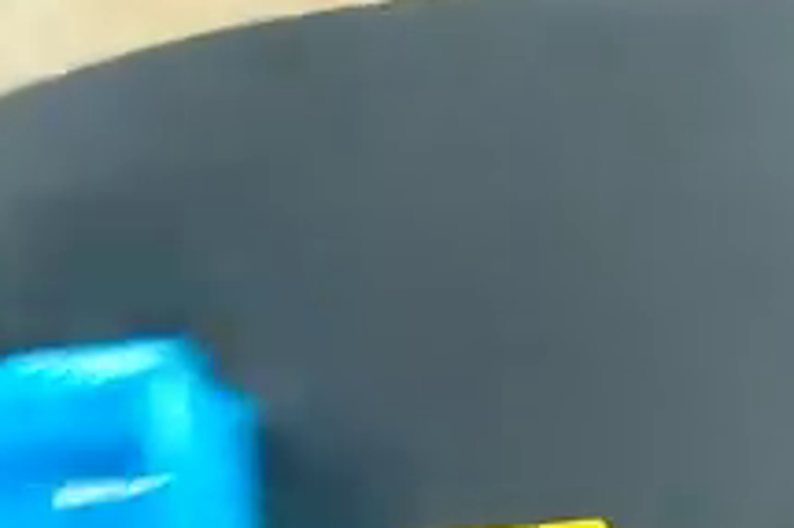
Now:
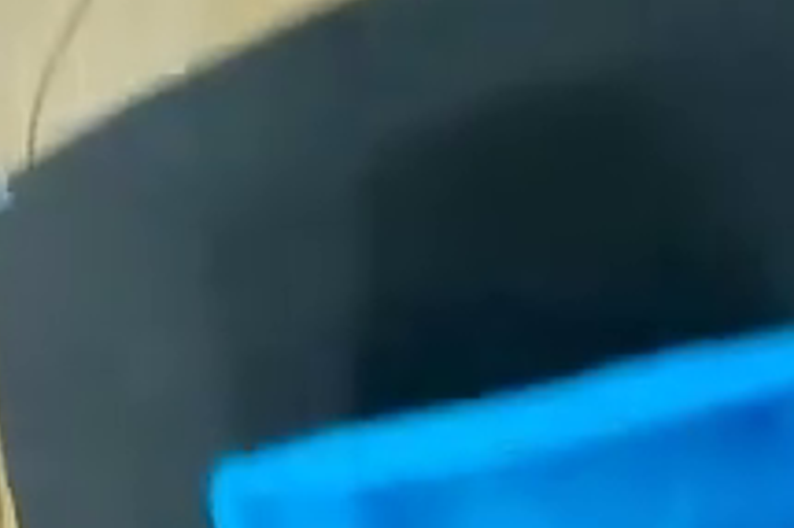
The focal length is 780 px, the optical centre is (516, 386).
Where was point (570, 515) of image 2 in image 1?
[37, 516]
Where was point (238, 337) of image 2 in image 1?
out of view
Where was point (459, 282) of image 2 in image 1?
[4, 319]
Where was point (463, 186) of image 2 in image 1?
[26, 246]
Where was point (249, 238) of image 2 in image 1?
out of view
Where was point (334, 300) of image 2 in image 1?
out of view
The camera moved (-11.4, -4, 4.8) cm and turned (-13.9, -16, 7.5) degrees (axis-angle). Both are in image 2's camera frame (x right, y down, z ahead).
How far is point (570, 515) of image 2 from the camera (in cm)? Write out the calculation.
In image 1: (37, 516)
Lens distortion: too large to triangulate
Estimated depth ~ 24.0 cm
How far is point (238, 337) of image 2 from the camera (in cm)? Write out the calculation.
In image 1: out of view, so can't triangulate
Estimated depth ~ 27.2 cm
